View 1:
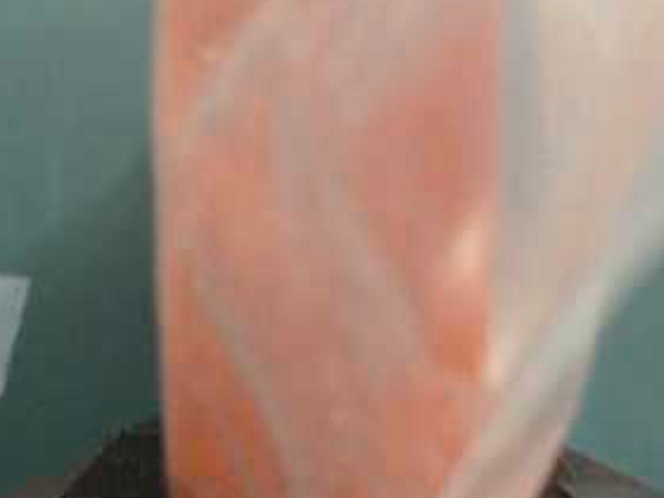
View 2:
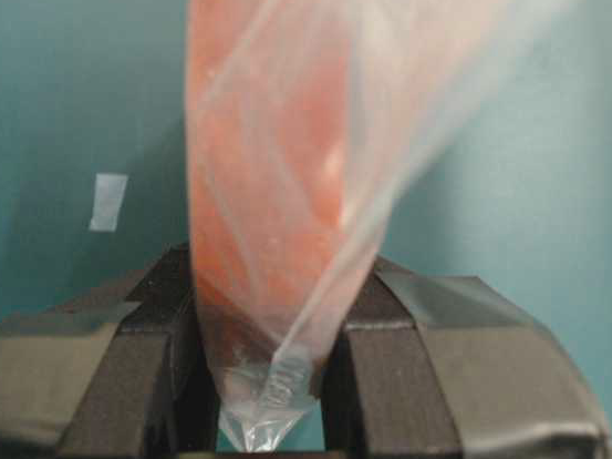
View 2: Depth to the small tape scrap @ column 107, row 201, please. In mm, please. 155 mm
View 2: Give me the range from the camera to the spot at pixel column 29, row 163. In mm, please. 158 mm
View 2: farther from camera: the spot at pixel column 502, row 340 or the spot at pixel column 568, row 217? the spot at pixel column 568, row 217
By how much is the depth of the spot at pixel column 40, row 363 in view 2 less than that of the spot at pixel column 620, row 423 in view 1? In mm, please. 82 mm
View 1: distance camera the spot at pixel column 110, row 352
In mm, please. 157 mm
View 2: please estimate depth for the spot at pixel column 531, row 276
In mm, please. 164 mm
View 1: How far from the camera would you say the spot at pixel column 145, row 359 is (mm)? 156 mm
